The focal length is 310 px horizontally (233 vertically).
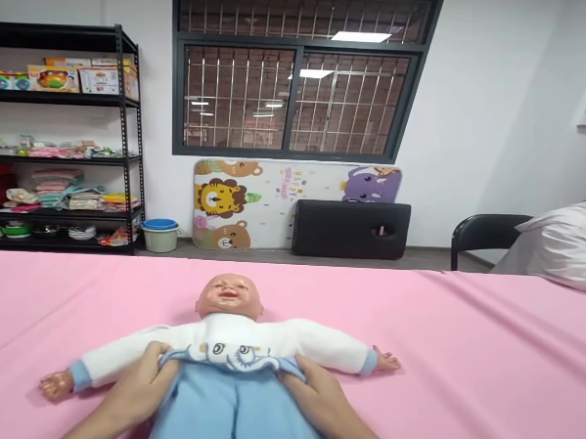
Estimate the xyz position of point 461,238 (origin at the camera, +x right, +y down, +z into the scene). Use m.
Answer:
(0.670, 0.102, 1.470)

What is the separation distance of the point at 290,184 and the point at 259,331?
210.4cm

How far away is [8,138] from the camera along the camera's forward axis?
1870 mm

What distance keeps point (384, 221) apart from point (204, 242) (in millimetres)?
1473

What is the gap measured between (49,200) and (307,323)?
7.868ft

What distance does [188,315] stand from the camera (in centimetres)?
54.5

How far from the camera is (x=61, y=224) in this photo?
6.760 ft

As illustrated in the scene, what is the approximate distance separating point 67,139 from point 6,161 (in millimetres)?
470

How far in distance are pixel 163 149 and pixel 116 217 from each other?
74.6 centimetres

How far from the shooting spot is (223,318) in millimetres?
469

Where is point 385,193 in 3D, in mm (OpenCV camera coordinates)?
(718, -278, 2774)

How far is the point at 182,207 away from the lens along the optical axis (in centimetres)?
225.0

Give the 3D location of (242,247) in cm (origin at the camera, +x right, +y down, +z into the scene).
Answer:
(-41.5, 30.1, 245.8)

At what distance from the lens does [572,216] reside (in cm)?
119.5

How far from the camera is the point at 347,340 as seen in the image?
0.50 m

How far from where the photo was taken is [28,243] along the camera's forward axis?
6.957 ft

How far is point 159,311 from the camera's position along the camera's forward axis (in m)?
0.55
